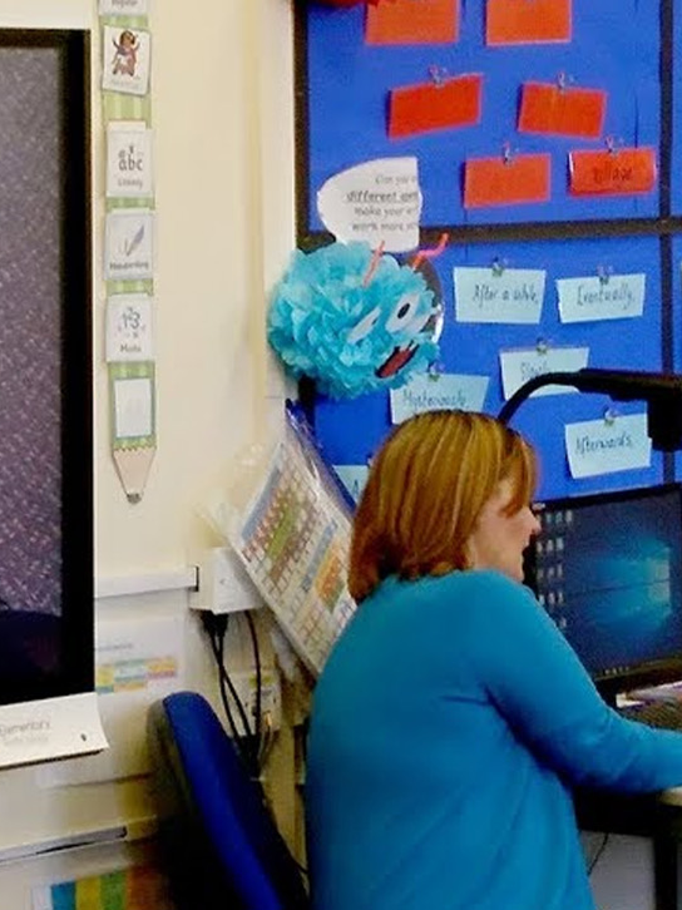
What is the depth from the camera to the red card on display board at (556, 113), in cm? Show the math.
Edge pixels: (518, 106), (605, 115)
Actual size parallel to the image plane ≈ 12.9 cm
Size in the image = sqrt((605 - 518)^2 + (115 - 106)^2) = 87 px
Focal length ≈ 2610 px
Distance from the camera = focal length * actual size / size in the image = 2610 * 12.9 / 87 = 387.0 cm
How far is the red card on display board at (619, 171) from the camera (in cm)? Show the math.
Edge pixels: (569, 174), (658, 171)
Actual size parallel to the image plane ≈ 13.4 cm
Size in the image = sqrt((658 - 569)^2 + (174 - 171)^2) = 89 px
Distance from the camera = focal length * actual size / size in the image = 2610 * 13.4 / 89 = 393.0 cm
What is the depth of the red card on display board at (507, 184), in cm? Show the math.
Edge pixels: (463, 184), (551, 175)
Actual size parallel to the image plane ≈ 12.7 cm
Size in the image = sqrt((551 - 463)^2 + (184 - 175)^2) = 88 px
Distance from the camera = focal length * actual size / size in the image = 2610 * 12.7 / 88 = 376.7 cm
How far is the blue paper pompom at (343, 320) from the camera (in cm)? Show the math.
Edge pixels: (266, 320), (442, 320)
Actual size parallel to the image plane ≈ 22.9 cm
Size in the image = 442 - 266 = 176 px
Distance from the camera = focal length * actual size / size in the image = 2610 * 22.9 / 176 = 339.6 cm
